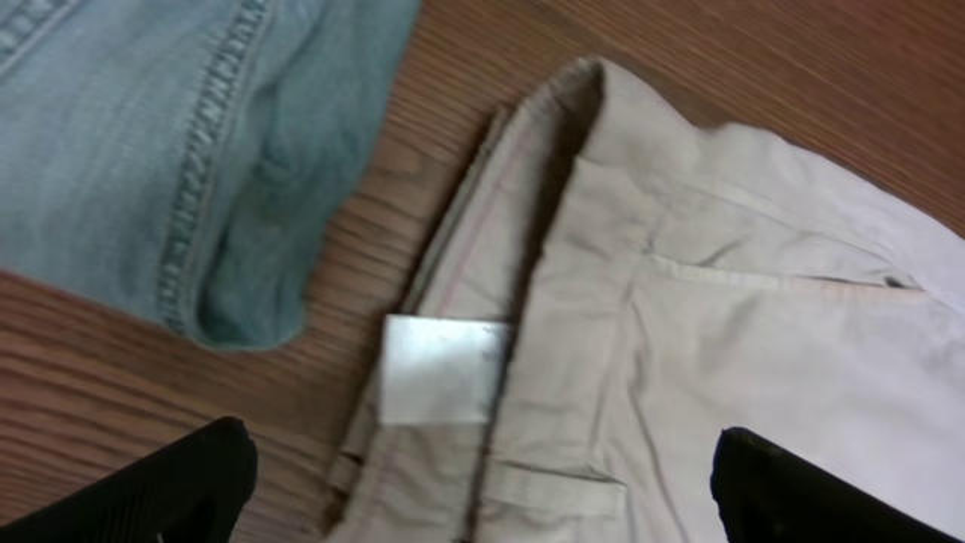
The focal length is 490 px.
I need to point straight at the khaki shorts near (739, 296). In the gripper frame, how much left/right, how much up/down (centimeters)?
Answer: To center the khaki shorts near (739, 296) on the tool axis, the gripper moves 12.7 cm right and 4.5 cm down.
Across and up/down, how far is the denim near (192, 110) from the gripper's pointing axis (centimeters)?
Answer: Aligning the claw with the denim near (192, 110) in the gripper's own frame takes 8.7 cm left and 5.2 cm up.
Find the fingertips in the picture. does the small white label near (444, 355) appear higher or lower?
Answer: The small white label near (444, 355) is higher in the picture.
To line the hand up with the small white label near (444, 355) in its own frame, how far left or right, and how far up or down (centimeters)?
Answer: The gripper should go 1.6 cm left and 4.8 cm down.
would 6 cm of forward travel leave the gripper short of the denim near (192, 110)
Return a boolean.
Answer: true
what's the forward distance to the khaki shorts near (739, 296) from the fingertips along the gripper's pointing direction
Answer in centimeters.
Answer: About 14.2 cm along the axis.
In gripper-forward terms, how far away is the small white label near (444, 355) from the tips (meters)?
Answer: The small white label near (444, 355): 0.097 m.
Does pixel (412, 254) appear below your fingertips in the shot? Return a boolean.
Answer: False.
